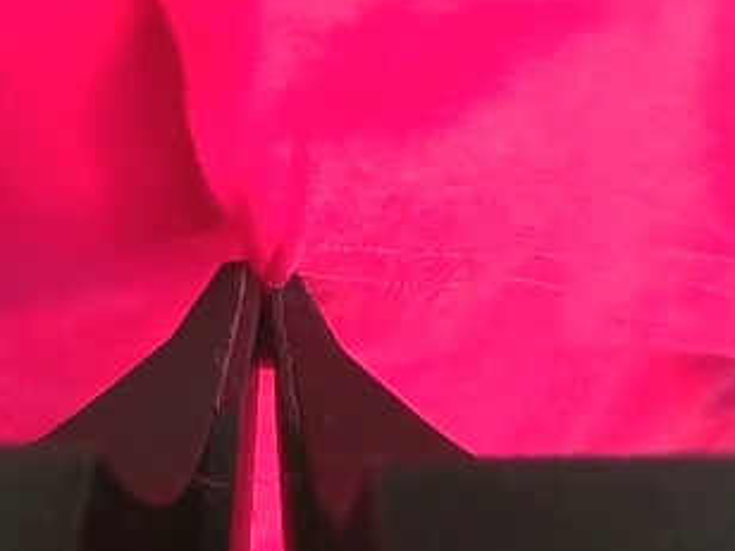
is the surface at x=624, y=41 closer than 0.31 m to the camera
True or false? true
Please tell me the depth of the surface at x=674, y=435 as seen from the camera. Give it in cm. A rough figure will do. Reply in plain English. The surface at x=674, y=435 appears at a camera distance of 29 cm.
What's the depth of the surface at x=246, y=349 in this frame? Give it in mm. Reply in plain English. The surface at x=246, y=349 lies at roughly 109 mm from the camera.
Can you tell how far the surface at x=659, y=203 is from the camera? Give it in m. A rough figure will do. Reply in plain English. The camera sees the surface at x=659, y=203 at a depth of 0.21 m.
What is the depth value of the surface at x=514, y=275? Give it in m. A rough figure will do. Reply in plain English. The depth of the surface at x=514, y=275 is 0.21 m.
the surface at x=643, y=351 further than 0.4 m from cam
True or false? false
